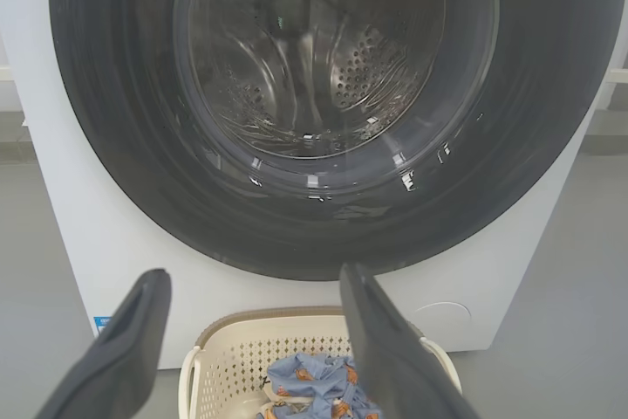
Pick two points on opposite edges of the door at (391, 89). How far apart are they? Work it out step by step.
Real size ~ 45.8 cm
Edge pixels: (65, 89), (597, 89)
Apparent size = 597 - 65 = 532 px
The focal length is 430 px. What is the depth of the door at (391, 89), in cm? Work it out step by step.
Distance from the camera = focal length * real size / apparent size = 430 * 45.8 / 532 = 37.0 cm
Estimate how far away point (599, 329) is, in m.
0.692
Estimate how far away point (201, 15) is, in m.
0.381
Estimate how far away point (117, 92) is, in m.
0.370
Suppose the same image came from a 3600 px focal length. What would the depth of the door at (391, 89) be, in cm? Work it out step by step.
Distance from the camera = focal length * real size / apparent size = 3600 * 45.8 / 532 = 309.9 cm
